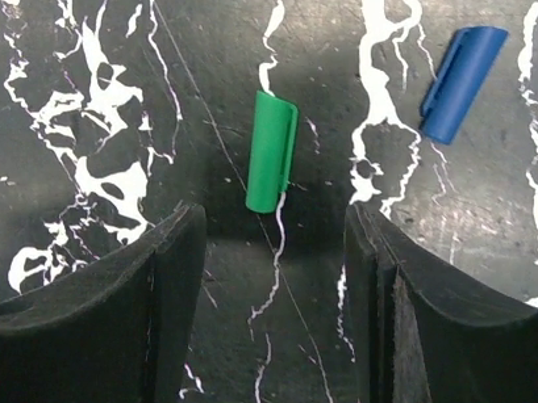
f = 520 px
From the camera's view, the space between the green cap seen at column 276, row 116 and the blue cap seen at column 475, row 47 lies on which side of the blue cap seen at column 475, row 47, right or left?
(1) left
(2) right
1
Put a dot at the midpoint of the green cap seen at column 276, row 116 and the blue cap seen at column 475, row 47: is the green cap seen at column 276, row 116 to the dot's right or left?
(1) left
(2) right
1
If pixel rows were numbered from the bottom of the photo upward, which of the blue cap seen at column 475, row 47 or the green cap seen at column 276, row 116 would sit on a lower-numbered row?
(1) the green cap
(2) the blue cap
1
